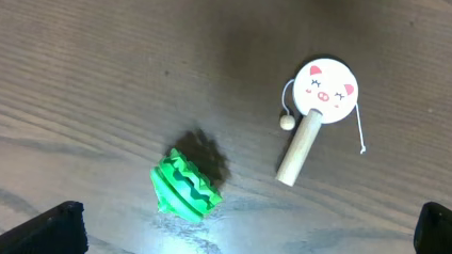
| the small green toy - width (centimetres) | 4.5 |
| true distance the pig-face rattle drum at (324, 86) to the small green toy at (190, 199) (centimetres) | 13.0 |
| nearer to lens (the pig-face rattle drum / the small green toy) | small green toy |
